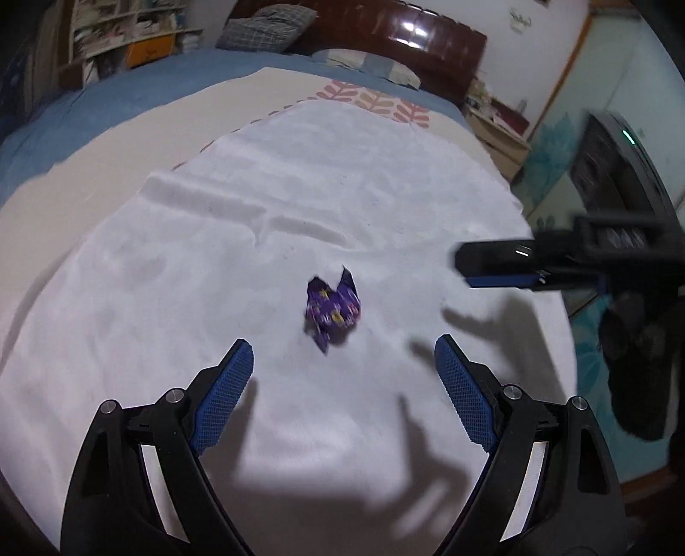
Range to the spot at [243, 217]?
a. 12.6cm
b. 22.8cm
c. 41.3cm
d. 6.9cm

b

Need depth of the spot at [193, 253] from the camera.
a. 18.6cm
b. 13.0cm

a

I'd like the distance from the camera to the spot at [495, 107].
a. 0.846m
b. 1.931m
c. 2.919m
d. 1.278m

d

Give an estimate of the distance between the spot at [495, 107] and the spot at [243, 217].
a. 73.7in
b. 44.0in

a

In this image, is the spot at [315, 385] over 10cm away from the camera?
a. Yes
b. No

a

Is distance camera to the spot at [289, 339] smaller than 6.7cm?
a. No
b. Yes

a

